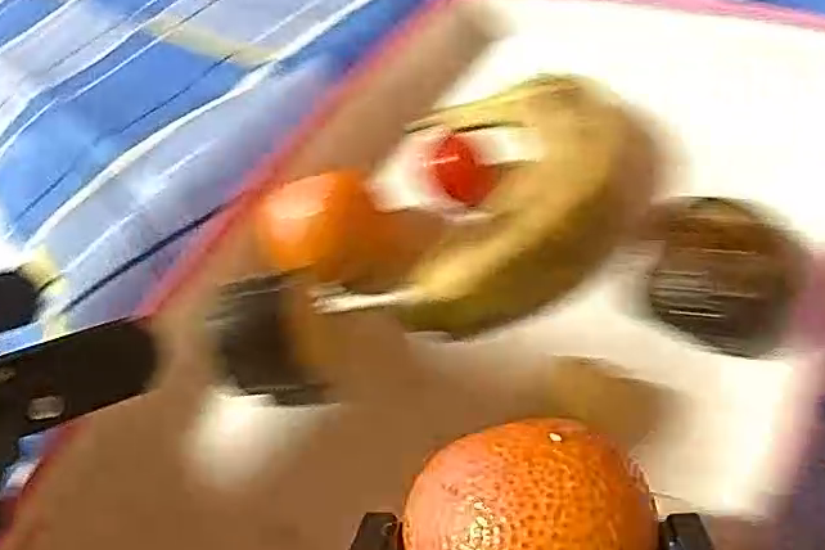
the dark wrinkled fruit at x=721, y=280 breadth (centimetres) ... 3.8
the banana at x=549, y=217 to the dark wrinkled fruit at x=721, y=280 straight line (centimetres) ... 5.4
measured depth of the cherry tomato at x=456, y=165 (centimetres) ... 25.7
